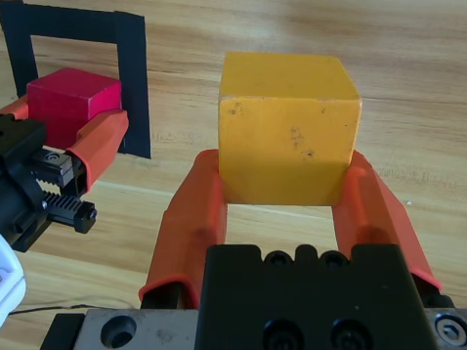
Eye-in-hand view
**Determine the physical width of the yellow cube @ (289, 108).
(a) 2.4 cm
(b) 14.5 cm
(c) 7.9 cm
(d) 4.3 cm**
d

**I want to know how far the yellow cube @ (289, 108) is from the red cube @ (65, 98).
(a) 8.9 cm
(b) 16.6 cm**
b

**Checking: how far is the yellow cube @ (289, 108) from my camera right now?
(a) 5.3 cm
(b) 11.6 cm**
b

